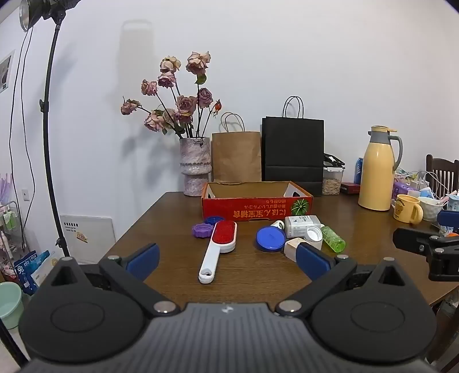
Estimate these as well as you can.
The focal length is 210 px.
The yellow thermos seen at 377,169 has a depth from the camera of 24.8 inches.
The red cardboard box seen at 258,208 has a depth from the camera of 23.7 inches.
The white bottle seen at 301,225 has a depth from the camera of 18.9 inches.
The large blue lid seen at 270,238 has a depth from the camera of 17.7 inches.
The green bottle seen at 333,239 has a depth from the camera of 16.9 inches.
